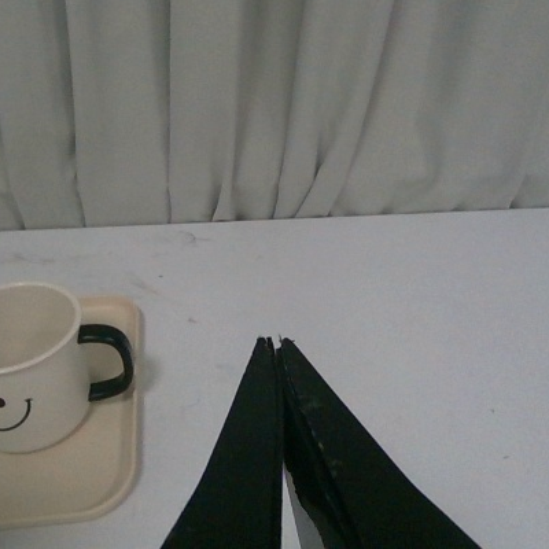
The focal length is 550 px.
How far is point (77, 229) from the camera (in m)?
0.638
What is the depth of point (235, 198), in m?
0.626
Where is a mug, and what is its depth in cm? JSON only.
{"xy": [10, 343], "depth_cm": 42.3}
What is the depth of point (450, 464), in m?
0.370
